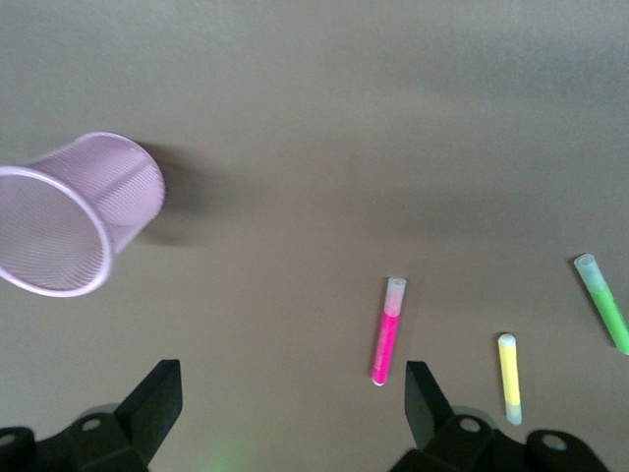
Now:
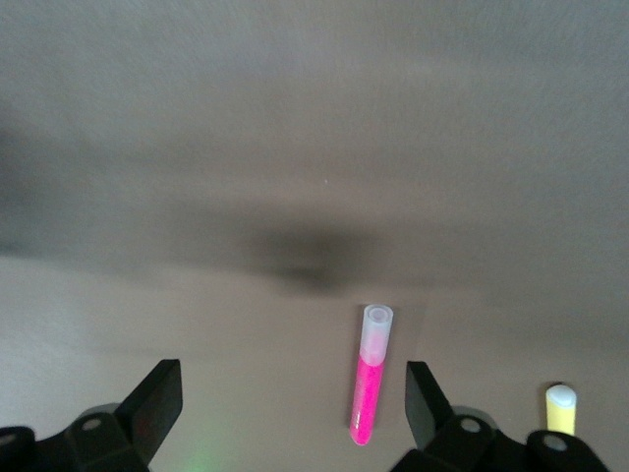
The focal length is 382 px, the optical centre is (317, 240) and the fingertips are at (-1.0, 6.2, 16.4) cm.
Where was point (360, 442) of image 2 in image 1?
[379, 382]
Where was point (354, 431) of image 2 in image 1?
[375, 373]
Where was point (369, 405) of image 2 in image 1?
[388, 350]
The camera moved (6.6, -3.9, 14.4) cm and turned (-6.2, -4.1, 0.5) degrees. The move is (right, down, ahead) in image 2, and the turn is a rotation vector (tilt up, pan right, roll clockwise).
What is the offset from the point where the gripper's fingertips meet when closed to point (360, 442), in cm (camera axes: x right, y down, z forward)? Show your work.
In image 1: (379, 382)
Lens distortion: small
Corrected for the turn = (379, 382) rotated by (6.2, 4.1, -0.5) degrees = (406, 338)
Parallax in y = 338 - 442 = -104 px
Pixels from centre = 338 - 240 = 98 px
Depth = (focal length * move down - pixels from centre * move ahead) / parallax = (382 * (-3.9) - 98 * 14.4) / (-104) = (-1489.8 - 1411.2) / (-104) = -2901 / (-104) = 27.9 cm
Right of the camera ~ 3.2 cm
Down from the camera ~ 14.9 cm
From the fingertips = (right, down, depth) - fingertips = (3.2, 14.9, 27.9) - (-1.0, 6.2, 16.4) = (4.2, 8.7, 11.5) cm
Between the fingers? no
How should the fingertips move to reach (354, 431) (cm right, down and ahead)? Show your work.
In image 1: (375, 373)
Lens distortion: small
Corrected for the turn = (375, 373) rotated by (6.2, 4.1, -0.5) degrees = (402, 329)
Parallax in y = 329 - 431 = -102 px
Pixels from centre = 329 - 240 = 89 px
Depth = (focal length * move down - pixels from centre * move ahead) / parallax = (382 * (-3.9) - 89 * 14.4) / (-102) = (-1489.8 - 1281.6) / (-102) = -2771.4 / (-102) = 27.2 cm
Right of the camera = (x - centre x) * depth / focal length = (354 - 317) * 27.2 / 382 = 2.6 cm
Down from the camera = (y - centre y) * depth / focal length = (431 - 240) * 27.2 / 382 = 13.6 cm
From the fingertips = (right, down, depth) - fingertips = (2.6, 13.6, 27.2) - (-1.0, 6.2, 16.4) = (3.6, 7.4, 10.8) cm
Between the fingers? no
